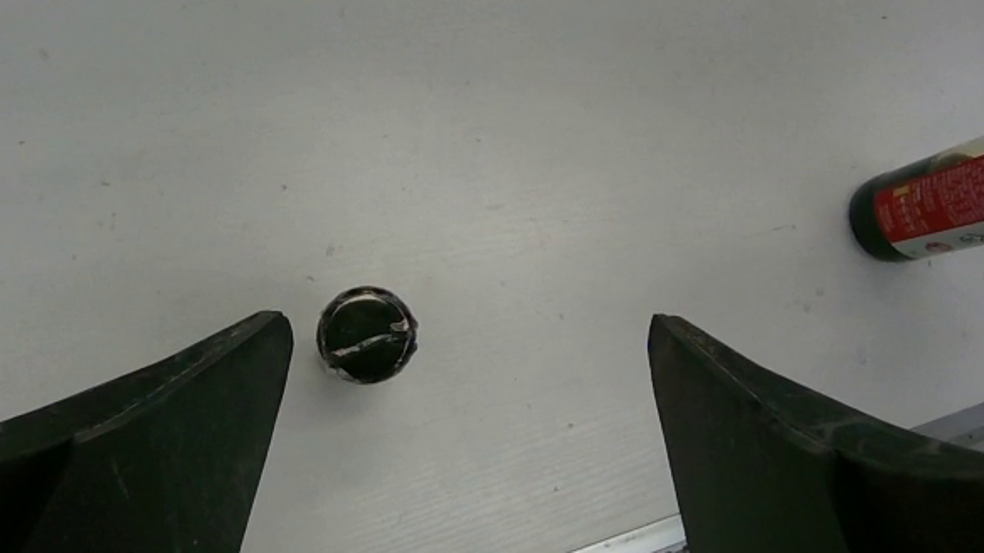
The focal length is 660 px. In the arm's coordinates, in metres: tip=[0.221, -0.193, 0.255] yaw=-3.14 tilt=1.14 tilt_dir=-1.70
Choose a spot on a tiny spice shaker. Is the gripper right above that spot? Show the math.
Tiny spice shaker: pixel (971, 195)
Spot straight below the gripper: (390, 366)
Error right in the image ≈ 0.330 m
Error up in the image ≈ 0.103 m
Image right, in the arm's axes = (cos(yaw), sin(yaw)) = (cos(-3.14), sin(-3.14)) = (-1.000, -0.002)
Image up, in the arm's axes = (-sin(yaw), cos(yaw)) = (0.002, -1.000)
Move = error right * image right + error up * image up = 0.330 * (-1.000, -0.002) + 0.103 * (0.002, -1.000) = (-0.330, -0.104) m
New position = tip + move = (0.221, -0.193) + (-0.330, -0.104) = (-0.109, -0.297) m
Length of the move = sqrt((-0.330)^2 + (-0.104)^2) = 0.346 m
Lined up (within 0.02 m)? 0.346 >= 0.02, so no
